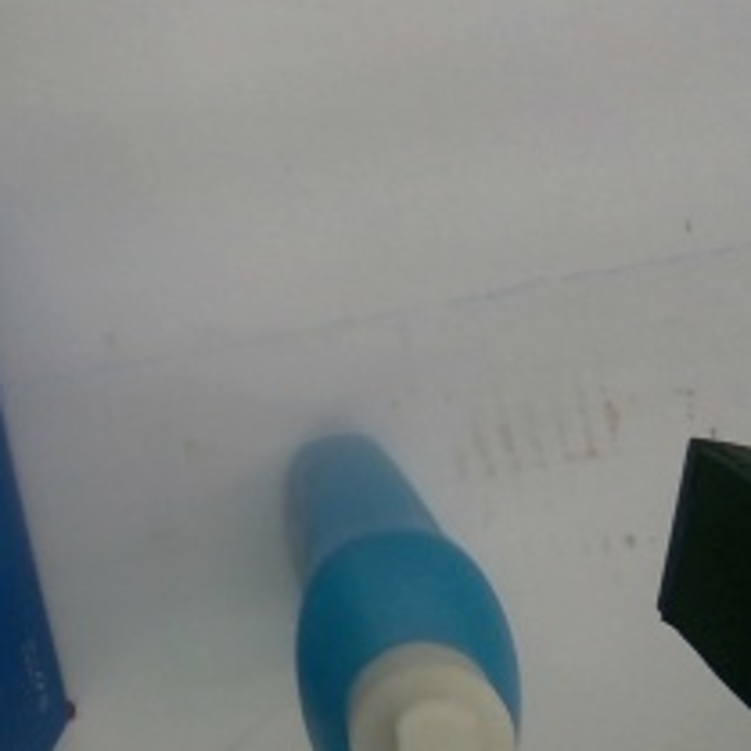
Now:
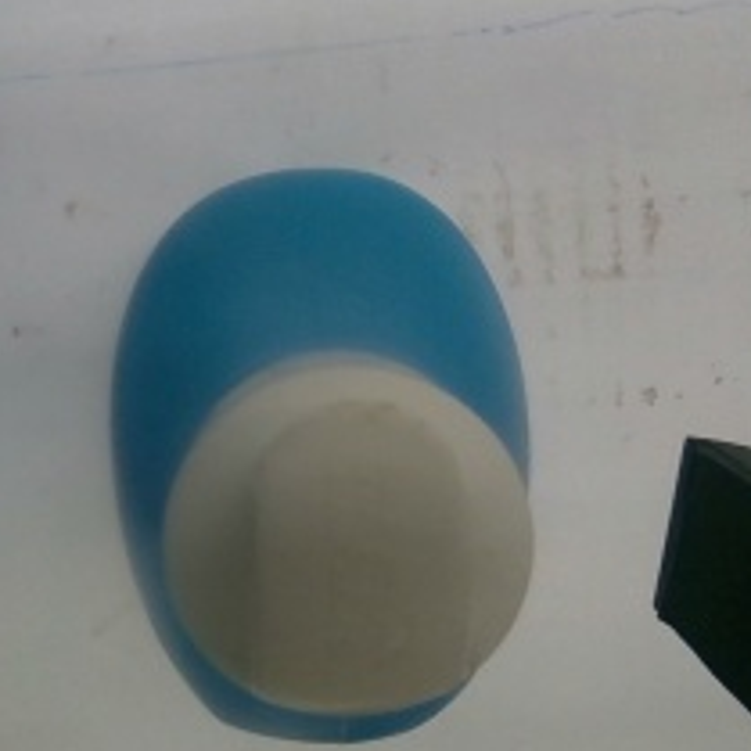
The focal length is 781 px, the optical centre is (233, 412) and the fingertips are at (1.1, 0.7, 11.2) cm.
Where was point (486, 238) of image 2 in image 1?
[491, 440]
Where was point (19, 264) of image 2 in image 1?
[157, 486]
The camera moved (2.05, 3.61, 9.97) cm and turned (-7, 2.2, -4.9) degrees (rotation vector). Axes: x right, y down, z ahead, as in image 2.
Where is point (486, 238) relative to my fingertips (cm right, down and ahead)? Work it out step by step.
Same point in image 1: (491, 440)
Lens distortion: small
Without the rotation = (491, 440) rotated by (7, -2.2, 4.9) degrees = (459, 365)
Shift in y = 365 - 238 = 127 px
Pixels from centre = 365 - 412 = -47 px
Depth = (focal length * move down - pixels from centre * move ahead) / shift = (781 * 3.61 - (-47) * 9.97) / 127 = (2819.41 - (-468.59)) / 127 = 3288 / 127 = 25.9 cm
Right of the camera = (x - centre x) * depth / focal length = (486 - 233) * 25.9 / 781 = 8.4 cm
Down from the camera = (y - centre y) * depth / focal length = (238 - 412) * 25.9 / 781 = -5.8 cm
From the fingertips = (right, down, depth) - fingertips = (8.4, -5.8, 25.9) - (1.1, 0.7, 11.2) = (7.3, -6.5, 14.7) cm
Between the fingers? no
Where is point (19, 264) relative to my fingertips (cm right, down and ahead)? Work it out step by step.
Same point in image 1: (157, 486)
Lens distortion: small
Without the rotation = (157, 486) rotated by (7, -2.2, 4.9) degrees = (125, 383)
Shift in y = 383 - 264 = 119 px
Pixels from centre = 383 - 412 = -29 px
Depth = (focal length * move down - pixels from centre * move ahead) / shift = (781 * 3.61 - (-29) * 9.97) / 119 = (2819.41 - (-289.13)) / 119 = 3108.54 / 119 = 26.1 cm
Right of the camera = (x - centre x) * depth / focal length = (19 - 233) * 26.1 / 781 = -7.2 cm
Down from the camera = (y - centre y) * depth / focal length = (264 - 412) * 26.1 / 781 = -4.9 cm
From the fingertips = (right, down, depth) - fingertips = (-7.2, -4.9, 26.1) - (1.1, 0.7, 11.2) = (-8.3, -5.6, 14.9) cm
Between the fingers? no
